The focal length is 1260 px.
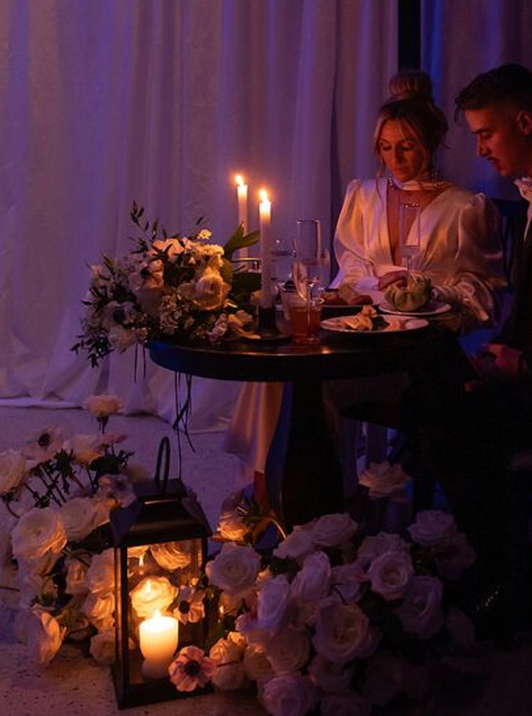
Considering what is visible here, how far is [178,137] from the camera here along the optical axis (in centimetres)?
484

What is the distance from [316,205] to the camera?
444 centimetres

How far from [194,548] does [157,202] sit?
2.50 m

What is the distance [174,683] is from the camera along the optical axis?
254 cm

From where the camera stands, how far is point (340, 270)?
3.79 metres

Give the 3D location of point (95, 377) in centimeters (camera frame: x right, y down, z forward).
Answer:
(-69, 8, 515)

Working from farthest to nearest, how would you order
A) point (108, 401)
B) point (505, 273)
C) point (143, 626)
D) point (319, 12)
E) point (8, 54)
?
point (8, 54) → point (319, 12) → point (505, 273) → point (108, 401) → point (143, 626)

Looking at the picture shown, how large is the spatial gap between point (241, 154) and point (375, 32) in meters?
0.69

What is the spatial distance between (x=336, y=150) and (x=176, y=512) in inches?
89.7

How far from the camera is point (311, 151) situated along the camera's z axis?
14.5 feet

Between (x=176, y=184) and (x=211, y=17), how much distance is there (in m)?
0.63

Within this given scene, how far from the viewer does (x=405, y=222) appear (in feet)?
11.6

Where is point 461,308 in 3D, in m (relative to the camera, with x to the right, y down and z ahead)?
(0.49, -0.12, 3.15)

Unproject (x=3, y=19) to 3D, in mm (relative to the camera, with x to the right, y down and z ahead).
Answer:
(-1060, -1371, 5198)

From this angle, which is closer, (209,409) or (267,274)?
(267,274)

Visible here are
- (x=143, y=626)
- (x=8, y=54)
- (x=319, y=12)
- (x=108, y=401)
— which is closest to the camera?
(x=143, y=626)

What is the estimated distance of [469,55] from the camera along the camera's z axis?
4066 mm

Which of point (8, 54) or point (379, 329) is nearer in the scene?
point (379, 329)

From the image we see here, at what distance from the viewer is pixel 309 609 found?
245 cm

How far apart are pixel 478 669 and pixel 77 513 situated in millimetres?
920

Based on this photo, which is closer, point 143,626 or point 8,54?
point 143,626

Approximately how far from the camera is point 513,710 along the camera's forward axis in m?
2.49

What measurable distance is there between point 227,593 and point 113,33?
9.89 feet
